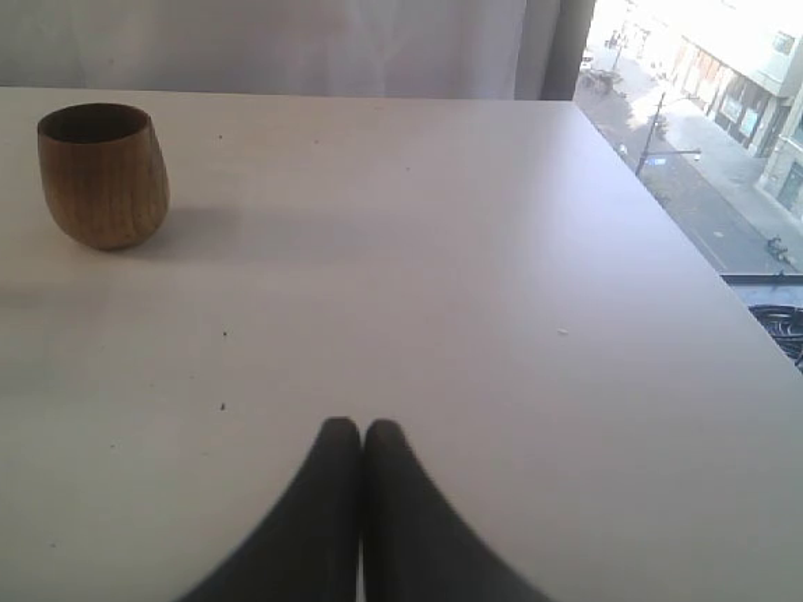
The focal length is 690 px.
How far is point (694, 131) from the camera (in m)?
2.09
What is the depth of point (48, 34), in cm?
70.2
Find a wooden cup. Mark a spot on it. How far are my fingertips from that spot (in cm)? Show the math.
Where the fingertips would meet: at (363, 497), depth ~ 12.0 cm
Wooden cup: at (105, 176), depth ~ 41.8 cm
Ahead = object depth - fingertip depth = 41.8 - 12.0 = 29.8 cm
Right of the fingertips ~ -15.2 cm
Down from the fingertips ~ -11.1 cm
Total distance = sqrt(ahead**2 + right**2 + down**2) = sqrt(29.8**2 + (-15.2)**2 + (-11.1)**2) = 35.2 cm
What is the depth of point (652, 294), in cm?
44.9
